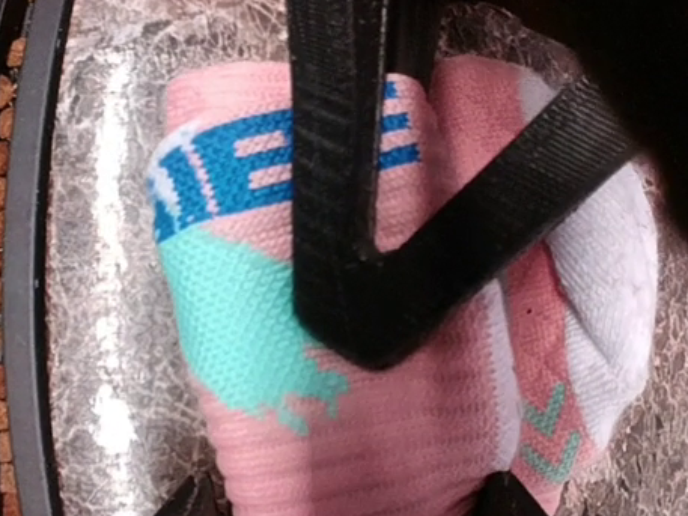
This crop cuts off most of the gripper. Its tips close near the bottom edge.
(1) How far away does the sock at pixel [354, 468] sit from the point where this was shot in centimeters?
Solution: 7.4cm
